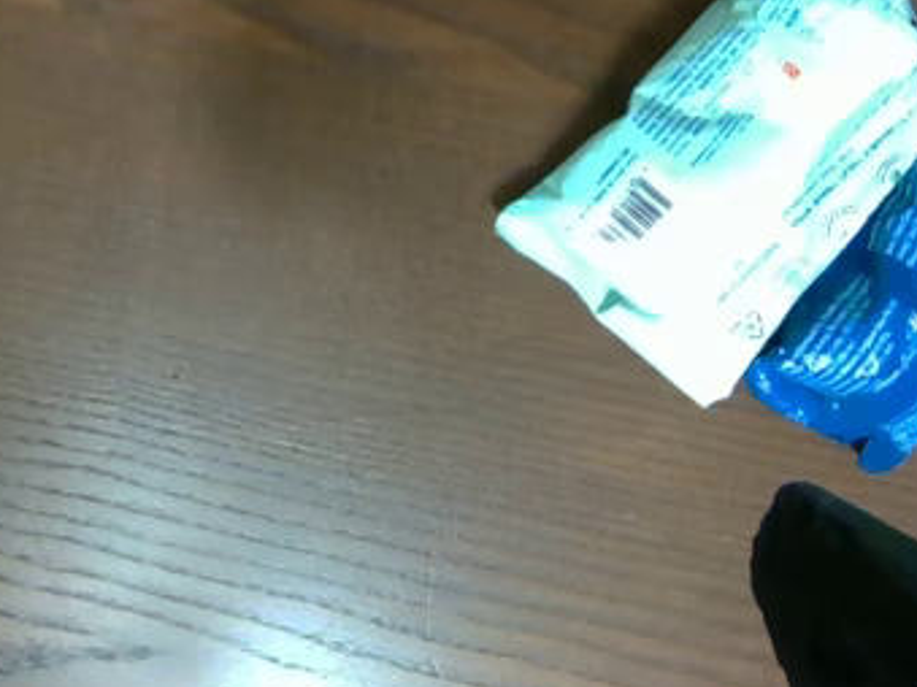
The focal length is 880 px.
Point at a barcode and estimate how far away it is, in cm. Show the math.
Position in the image: (642, 204)
Endpoints: (605, 239), (655, 189)
Size in the image = sqrt((655 - 605)**2 + (239 - 189)**2) = 71 px
Physical size ~ 1.9 cm
Distance from the camera = focal length * physical size / size in the image = 880 * 1.9 / 71 = 23.5 cm
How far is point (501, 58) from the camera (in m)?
0.266
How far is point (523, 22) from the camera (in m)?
0.266
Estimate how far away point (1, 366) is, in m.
0.258
